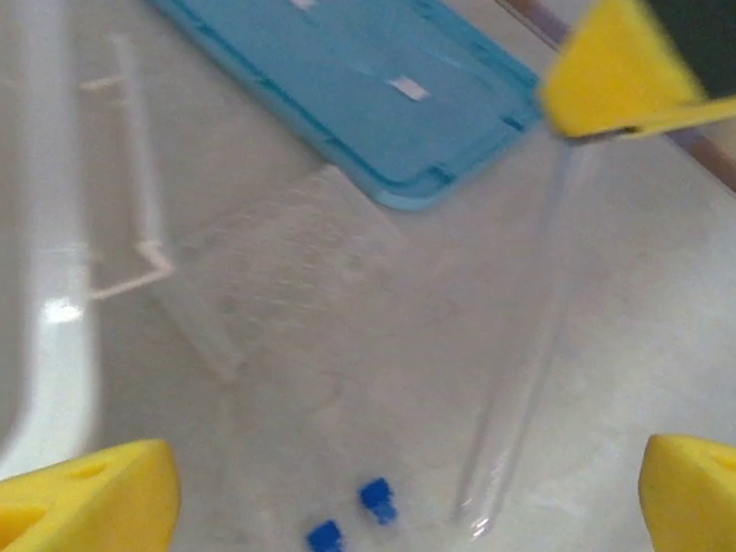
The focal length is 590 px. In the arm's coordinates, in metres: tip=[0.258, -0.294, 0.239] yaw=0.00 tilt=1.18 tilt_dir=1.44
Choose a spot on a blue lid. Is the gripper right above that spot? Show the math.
Blue lid: at (406, 97)
Spot straight below the gripper: below the image
Offset right in the image ≈ 0.065 m
Offset up in the image ≈ 0.385 m
Image right, in the arm's axes = (cos(yaw), sin(yaw)) = (cos(0.00), sin(0.00)) = (1.000, 0.000)
Image up, in the arm's axes = (-sin(yaw), cos(yaw)) = (0.000, 1.000)
Move = offset right · image right + offset up · image up = 0.065 · (1.000, 0.000) + 0.385 · (0.000, 1.000) = (0.065, 0.385) m
Target = tip + move = (0.258, -0.294) + (0.065, 0.385) = (0.323, 0.091) m
Distance to move = √(0.065² + 0.385²) = 0.390 m
Lined up (within 0.02 m)? 0.390 ≥ 0.02, so no
